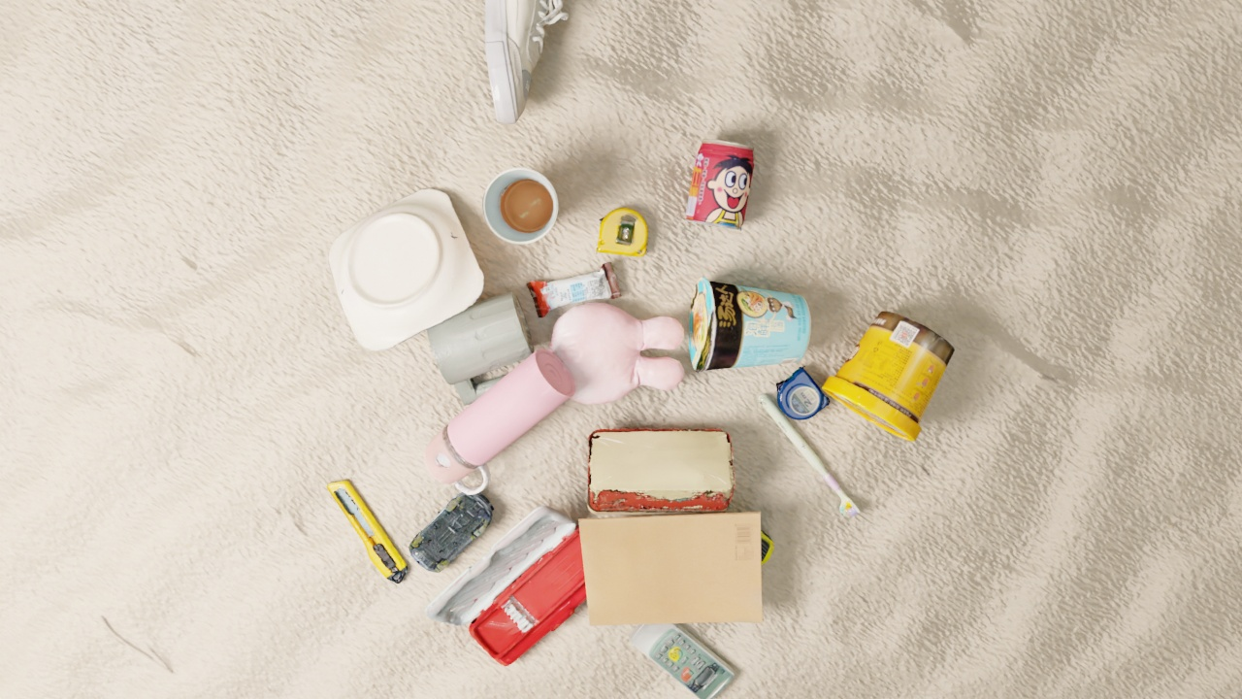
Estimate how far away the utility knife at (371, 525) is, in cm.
108.9
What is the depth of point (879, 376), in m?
0.961
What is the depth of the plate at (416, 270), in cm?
99.4
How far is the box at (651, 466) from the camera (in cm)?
103.1
